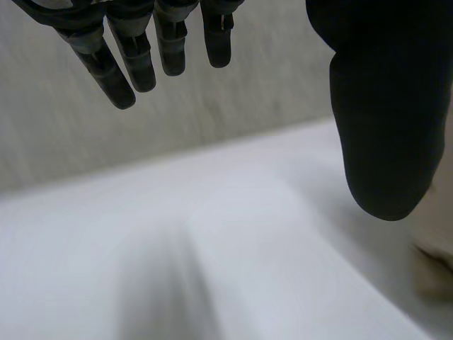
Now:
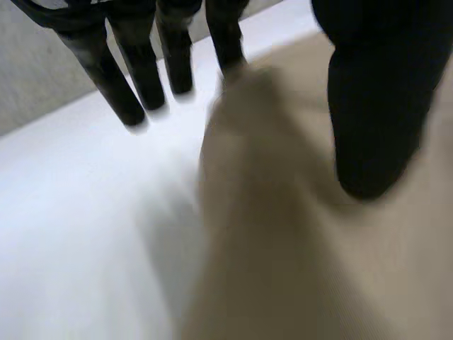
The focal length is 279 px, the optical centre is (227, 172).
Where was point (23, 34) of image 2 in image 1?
[105, 119]
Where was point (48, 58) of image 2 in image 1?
[116, 138]
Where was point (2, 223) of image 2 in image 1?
[42, 269]
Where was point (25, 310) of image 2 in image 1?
out of view
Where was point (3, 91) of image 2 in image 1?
[75, 155]
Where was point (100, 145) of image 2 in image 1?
[135, 221]
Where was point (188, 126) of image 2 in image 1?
[208, 225]
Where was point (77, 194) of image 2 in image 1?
[107, 261]
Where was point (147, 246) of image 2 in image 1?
[151, 325]
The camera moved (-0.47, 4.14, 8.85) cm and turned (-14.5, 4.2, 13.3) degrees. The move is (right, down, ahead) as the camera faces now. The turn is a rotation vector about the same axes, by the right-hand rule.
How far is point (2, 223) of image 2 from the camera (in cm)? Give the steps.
In image 1: (42, 269)
Lens distortion: small
Corrected for the turn = (42, 269) rotated by (14.5, -4.2, -13.3) degrees = (45, 239)
Shift in x = 45 - 2 = 43 px
Pixels from centre = 45 - 227 = -182 px
Depth = (focal length * move right - pixels from centre * move ahead) / shift = (279 * (-0.47) - (-182) * 8.85) / 43 = (-131.13 - (-1610.7)) / 43 = 1479.57 / 43 = 34.4 cm
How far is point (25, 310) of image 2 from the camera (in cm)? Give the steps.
In image 1: out of view, so can't triangulate
Estimated depth ~ 23.7 cm
